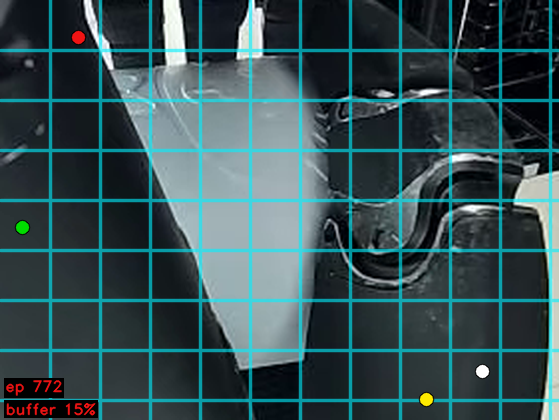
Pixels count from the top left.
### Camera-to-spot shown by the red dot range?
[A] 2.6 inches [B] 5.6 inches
A

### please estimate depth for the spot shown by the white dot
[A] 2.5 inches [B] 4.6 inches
B

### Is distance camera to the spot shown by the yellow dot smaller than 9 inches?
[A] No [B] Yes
B

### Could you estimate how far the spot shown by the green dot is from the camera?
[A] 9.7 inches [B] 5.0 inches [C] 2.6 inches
C

